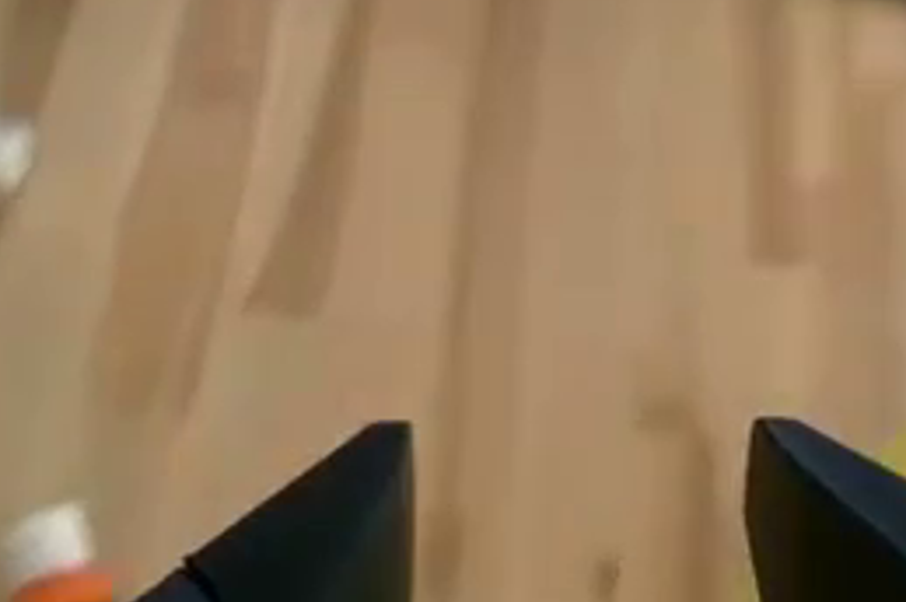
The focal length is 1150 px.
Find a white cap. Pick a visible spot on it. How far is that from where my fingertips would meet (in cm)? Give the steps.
Where the fingertips would meet: at (609, 476), depth ≈ 10.9 cm
White cap: at (50, 544), depth ≈ 37.5 cm
Ahead = object depth − fingertip depth = 37.5 − 10.9 = 26.6 cm
Right of the fingertips ≈ -15.8 cm
Down from the fingertips ≈ 6.8 cm
Straight-line distance = √(ahead² + right² + down²) = √(26.6² + (-15.8)² + 6.8²) = 31.7 cm
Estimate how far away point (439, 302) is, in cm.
48.7
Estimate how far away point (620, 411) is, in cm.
49.1
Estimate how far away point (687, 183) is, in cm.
55.4
